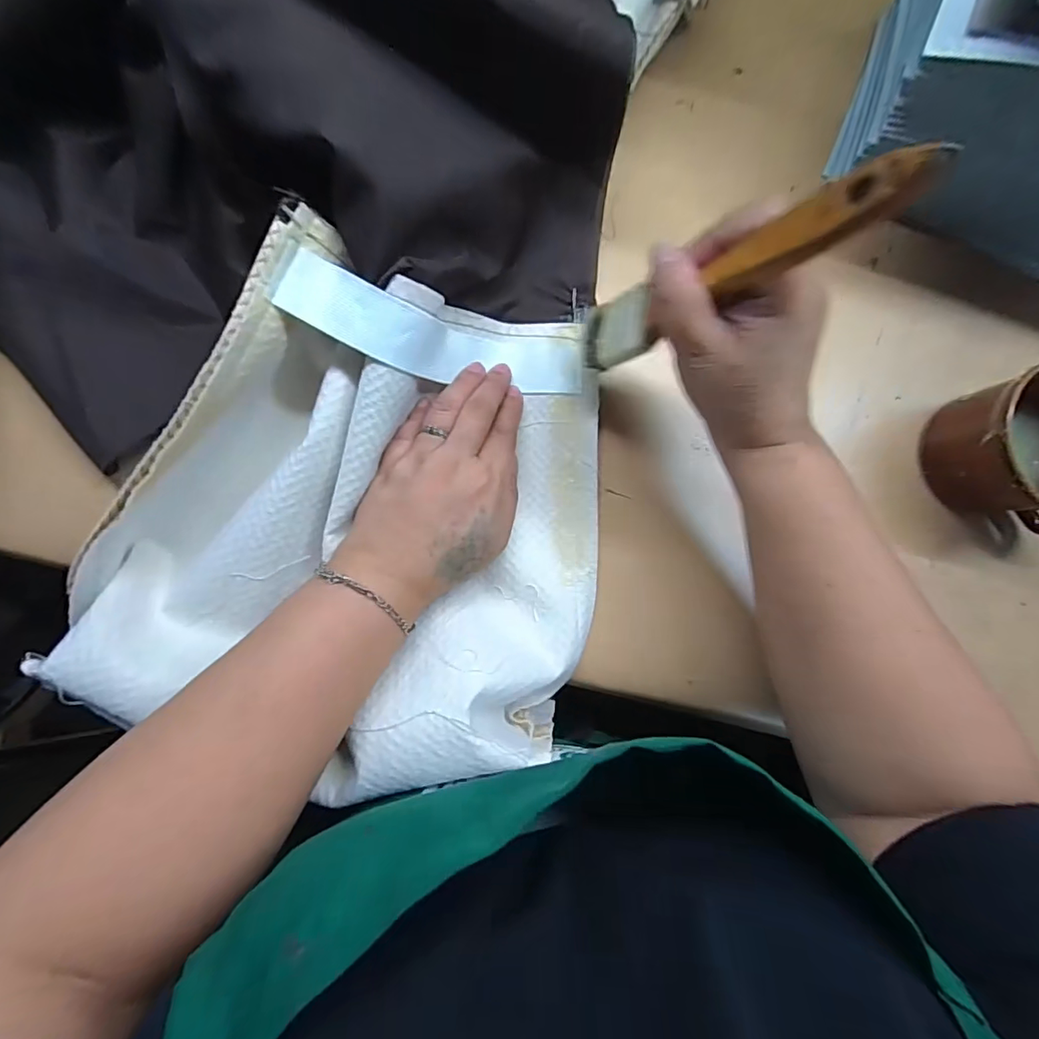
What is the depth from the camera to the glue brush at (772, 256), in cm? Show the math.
Edges: (586, 348), (957, 145)
Physical span across the line of sight ~ 17.9 cm
Span in the image = sqrt((957 - 586)**2 + (348 - 145)**2) = 423 px
Focal length ~ 510 px
Distance from the camera = focal length * physical span / span in the image = 510 * 17.9 / 423 = 21.6 cm
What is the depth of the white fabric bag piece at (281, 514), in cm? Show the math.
Edges: (538, 324), (325, 807)
Physical span across the line of sight ~ 28.3 cm
Span in the image = sqrt((538 - 325)**2 + (807 - 324)**2) = 528 px
Distance from the camera = focal length * physical span / span in the image = 510 * 28.3 / 528 = 27.3 cm
